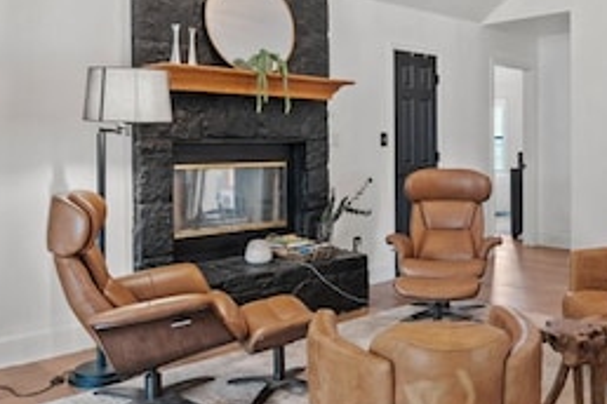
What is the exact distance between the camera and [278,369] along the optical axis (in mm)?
3319

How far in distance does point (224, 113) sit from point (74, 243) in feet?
6.30

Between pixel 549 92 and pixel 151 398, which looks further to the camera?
pixel 549 92

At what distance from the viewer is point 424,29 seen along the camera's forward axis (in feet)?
20.3

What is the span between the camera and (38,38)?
12.7 ft

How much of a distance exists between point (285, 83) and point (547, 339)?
2725 mm

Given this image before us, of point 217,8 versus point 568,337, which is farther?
point 217,8

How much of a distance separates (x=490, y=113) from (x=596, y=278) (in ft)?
12.2

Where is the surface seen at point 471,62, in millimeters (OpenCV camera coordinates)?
(1807, -1499, 6675)

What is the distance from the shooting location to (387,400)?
5.45 ft

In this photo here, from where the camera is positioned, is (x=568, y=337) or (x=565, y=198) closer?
(x=568, y=337)

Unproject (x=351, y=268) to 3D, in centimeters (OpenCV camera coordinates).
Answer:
(38, 47, 480)

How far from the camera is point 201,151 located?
462 centimetres

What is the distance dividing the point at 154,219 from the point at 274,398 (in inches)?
60.8

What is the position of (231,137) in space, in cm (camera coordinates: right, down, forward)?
(-48, -47, 466)

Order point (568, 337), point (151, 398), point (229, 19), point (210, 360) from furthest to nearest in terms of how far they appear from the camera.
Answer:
point (229, 19)
point (210, 360)
point (151, 398)
point (568, 337)

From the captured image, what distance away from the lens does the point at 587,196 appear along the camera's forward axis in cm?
580

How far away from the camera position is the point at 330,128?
5508 mm

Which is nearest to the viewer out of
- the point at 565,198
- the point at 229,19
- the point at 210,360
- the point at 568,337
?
the point at 568,337

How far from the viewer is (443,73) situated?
21.1 feet

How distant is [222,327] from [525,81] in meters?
5.93

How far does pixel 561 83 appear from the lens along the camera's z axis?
7.43 metres

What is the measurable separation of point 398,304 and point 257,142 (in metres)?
1.63
